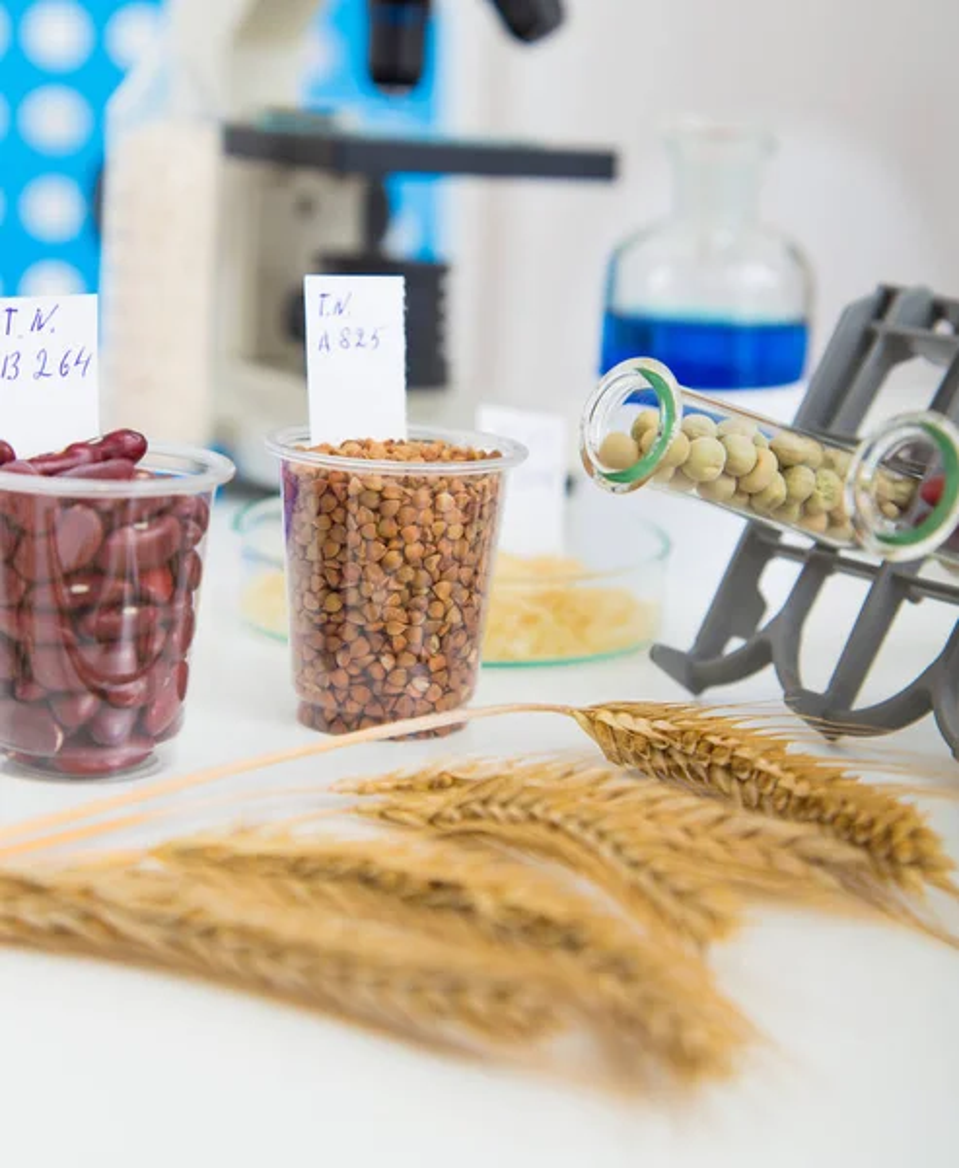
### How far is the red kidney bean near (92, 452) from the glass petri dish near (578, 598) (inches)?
5.3

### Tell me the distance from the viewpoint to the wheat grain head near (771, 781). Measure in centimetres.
39.6

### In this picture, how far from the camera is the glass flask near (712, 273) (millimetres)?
649

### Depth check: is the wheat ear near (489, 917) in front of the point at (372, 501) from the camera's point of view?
yes

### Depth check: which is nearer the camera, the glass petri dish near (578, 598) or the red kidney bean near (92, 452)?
red kidney bean

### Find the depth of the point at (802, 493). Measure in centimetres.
41.7

